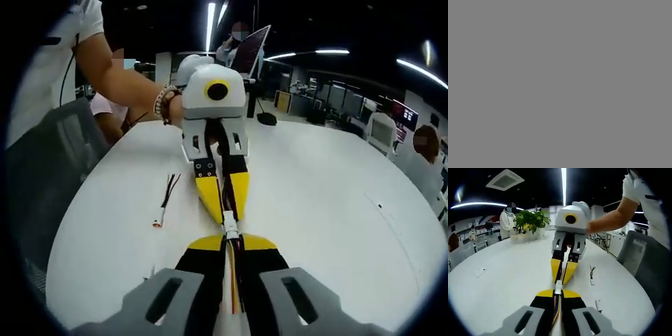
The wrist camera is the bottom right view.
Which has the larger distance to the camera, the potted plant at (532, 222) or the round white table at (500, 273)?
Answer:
the potted plant
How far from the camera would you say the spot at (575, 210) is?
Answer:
0.138 m
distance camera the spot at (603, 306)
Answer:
0.096 m
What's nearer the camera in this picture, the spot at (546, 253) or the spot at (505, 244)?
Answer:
the spot at (546, 253)
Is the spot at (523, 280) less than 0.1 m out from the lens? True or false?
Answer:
false
